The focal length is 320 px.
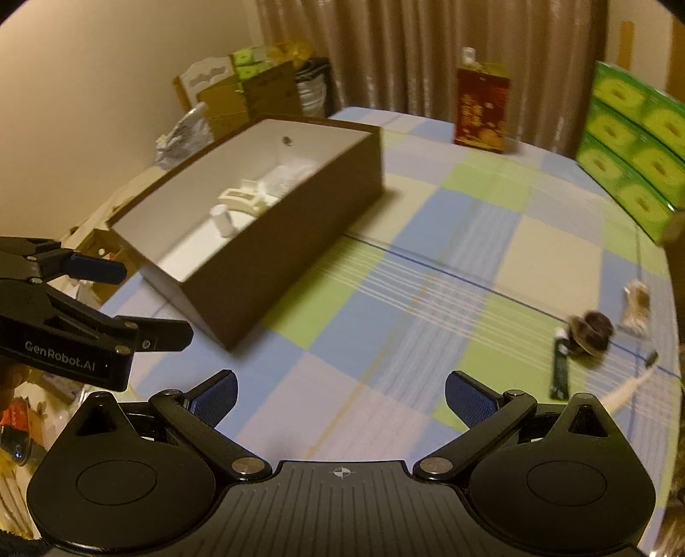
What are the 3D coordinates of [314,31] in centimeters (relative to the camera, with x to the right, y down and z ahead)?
(-14.6, -149.0, 133.2)

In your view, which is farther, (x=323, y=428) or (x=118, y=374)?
(x=323, y=428)

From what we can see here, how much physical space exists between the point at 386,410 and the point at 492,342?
0.441 ft

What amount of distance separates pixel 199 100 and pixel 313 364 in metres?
1.304

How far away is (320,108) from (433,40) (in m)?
0.696

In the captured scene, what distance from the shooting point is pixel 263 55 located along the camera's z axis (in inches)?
45.88

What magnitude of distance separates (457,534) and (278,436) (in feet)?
0.875

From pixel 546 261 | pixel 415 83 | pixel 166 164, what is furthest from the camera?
pixel 415 83

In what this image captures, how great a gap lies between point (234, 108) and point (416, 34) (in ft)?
2.917

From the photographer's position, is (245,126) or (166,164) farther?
(166,164)

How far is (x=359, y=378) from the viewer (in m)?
0.306

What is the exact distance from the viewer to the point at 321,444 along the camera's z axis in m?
0.268

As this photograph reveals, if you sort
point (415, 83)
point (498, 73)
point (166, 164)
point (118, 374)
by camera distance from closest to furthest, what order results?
point (118, 374)
point (498, 73)
point (166, 164)
point (415, 83)

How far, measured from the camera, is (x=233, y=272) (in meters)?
0.300

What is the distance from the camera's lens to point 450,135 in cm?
60.3

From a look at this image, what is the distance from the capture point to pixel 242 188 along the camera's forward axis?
505mm

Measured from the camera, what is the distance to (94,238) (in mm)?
923

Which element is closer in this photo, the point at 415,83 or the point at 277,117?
the point at 277,117

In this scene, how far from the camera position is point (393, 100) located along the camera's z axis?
1383 mm

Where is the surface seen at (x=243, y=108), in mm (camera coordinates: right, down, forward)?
(-379, -741, 1058)

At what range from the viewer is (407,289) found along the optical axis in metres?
0.369

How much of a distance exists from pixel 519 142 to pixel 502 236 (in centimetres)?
35.6

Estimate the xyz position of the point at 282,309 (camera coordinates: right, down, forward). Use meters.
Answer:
(-0.067, 0.014, 0.371)
